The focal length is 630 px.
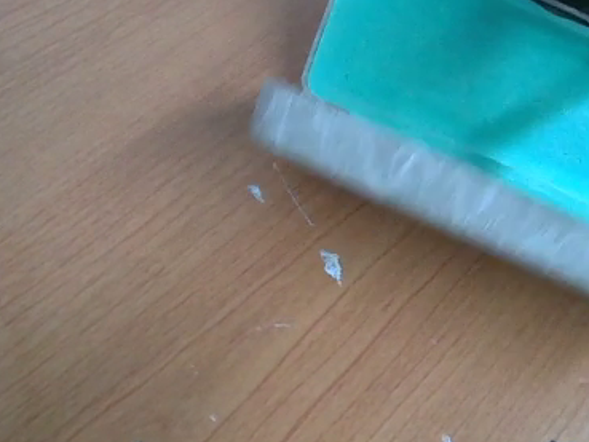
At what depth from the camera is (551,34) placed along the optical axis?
0.197 meters

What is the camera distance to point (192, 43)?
0.255m

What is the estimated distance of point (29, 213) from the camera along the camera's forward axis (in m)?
0.216

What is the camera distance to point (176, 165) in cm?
23.0

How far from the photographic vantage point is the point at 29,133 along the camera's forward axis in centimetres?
23.0

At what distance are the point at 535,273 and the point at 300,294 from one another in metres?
0.088

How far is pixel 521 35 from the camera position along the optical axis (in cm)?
20.1

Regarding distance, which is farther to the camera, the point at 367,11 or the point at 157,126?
the point at 157,126

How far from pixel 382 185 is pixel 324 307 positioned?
6.0cm

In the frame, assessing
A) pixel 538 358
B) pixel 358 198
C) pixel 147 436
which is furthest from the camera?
pixel 358 198

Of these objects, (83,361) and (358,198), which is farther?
(358,198)

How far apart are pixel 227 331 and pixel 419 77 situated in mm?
108

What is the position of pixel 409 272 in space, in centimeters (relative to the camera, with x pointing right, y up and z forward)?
(4.1, -1.8, 22.1)

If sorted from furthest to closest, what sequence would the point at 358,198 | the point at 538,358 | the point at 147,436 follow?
the point at 358,198 > the point at 538,358 > the point at 147,436

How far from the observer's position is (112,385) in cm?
19.4

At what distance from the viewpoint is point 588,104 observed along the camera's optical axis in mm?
201

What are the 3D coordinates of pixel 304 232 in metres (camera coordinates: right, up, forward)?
(0.004, -0.004, 0.223)

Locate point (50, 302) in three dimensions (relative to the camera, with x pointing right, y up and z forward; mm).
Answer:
(-77, -26, 203)

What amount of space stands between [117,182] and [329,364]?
0.097m

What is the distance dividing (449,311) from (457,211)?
6.1 cm

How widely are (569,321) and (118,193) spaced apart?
16.7 centimetres

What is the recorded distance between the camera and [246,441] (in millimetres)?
190

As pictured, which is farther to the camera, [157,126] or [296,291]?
[157,126]
